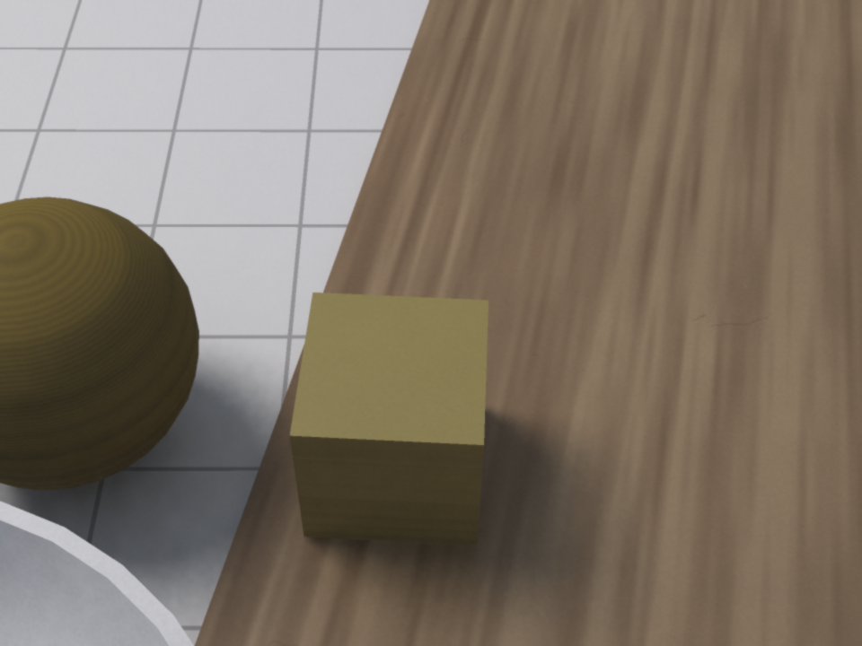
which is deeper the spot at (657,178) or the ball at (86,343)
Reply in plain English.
The spot at (657,178) is further away.
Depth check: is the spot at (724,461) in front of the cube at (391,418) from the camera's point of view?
Nope.
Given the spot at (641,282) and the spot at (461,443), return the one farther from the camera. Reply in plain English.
Looks like the spot at (641,282).
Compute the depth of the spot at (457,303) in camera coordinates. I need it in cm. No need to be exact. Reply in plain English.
It's roughly 23 centimetres from the lens.
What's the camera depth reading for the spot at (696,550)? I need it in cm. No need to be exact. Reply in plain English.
Its depth is about 24 centimetres.
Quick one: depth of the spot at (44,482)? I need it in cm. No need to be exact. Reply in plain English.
It's roughly 22 centimetres from the lens.
